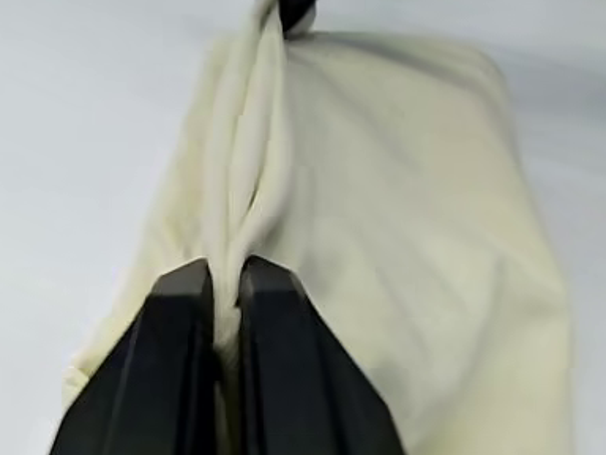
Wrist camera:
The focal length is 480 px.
**Question:** Less than 2.7 centimetres from the camera: is that where point [376, 419] is?
**Answer:** no

**Question:** Less than 10 centimetres from the camera: is that where point [169, 277] is?
**Answer:** yes

**Question:** Less than 30 centimetres from the camera: is that where point [513, 163] is?
**Answer:** yes

**Question:** Less than 40 centimetres from the camera: is that where point [559, 348] is?
**Answer:** yes

**Question:** Less than 5 centimetres from the camera: is that where point [240, 221] is?
**Answer:** no

**Question:** Less than 20 centimetres from the camera: is that where point [229, 294] is?
**Answer:** yes

**Question:** Depth reading at point [463, 76]? Round it.
**Answer:** 26 centimetres

**Question:** How far do you reckon point [463, 76] is from point [169, 277]? Round it.
**Answer:** 23 centimetres

